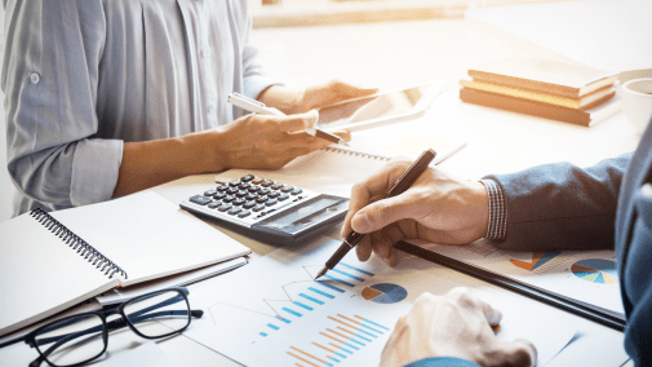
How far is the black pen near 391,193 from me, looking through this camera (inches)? roughly 27.0 inches
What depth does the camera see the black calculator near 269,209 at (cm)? roughly 71.5 centimeters
